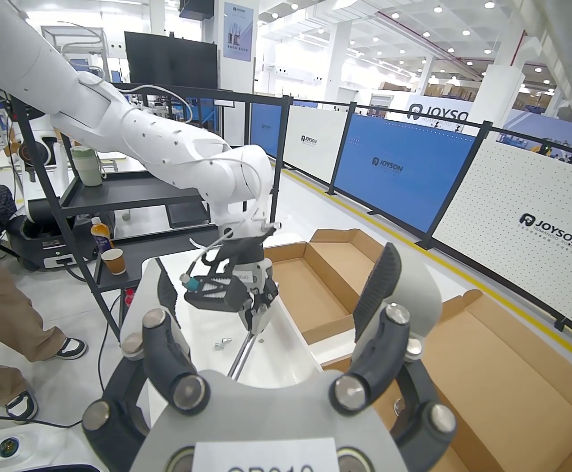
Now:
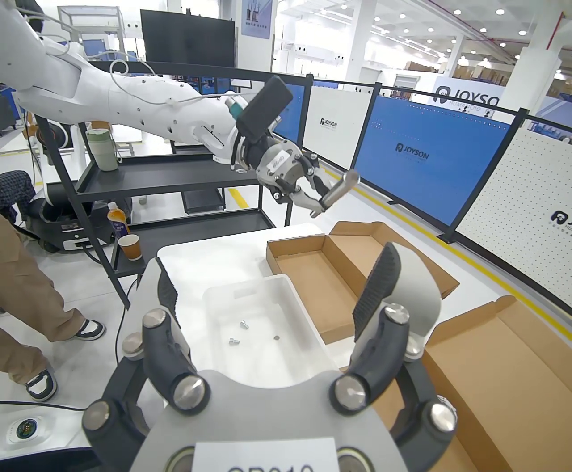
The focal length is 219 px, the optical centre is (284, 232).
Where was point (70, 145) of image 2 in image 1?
[53, 161]
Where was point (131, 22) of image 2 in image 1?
[115, 43]
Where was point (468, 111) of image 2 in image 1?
[439, 126]
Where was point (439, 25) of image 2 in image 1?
[410, 47]
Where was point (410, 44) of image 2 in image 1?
[383, 65]
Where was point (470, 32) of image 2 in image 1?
[439, 53]
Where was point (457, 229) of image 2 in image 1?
[433, 235]
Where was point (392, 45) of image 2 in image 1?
[367, 67]
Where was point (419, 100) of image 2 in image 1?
[394, 117]
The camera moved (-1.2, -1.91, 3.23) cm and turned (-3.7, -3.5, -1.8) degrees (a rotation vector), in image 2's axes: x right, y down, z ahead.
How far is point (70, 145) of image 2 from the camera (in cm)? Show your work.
In image 1: (53, 161)
Lens distortion: too large to triangulate
Depth by eye ≈ 104.8 cm
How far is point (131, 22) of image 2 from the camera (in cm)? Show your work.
In image 1: (115, 43)
Lens distortion: too large to triangulate
Depth by eye ≈ 275.4 cm
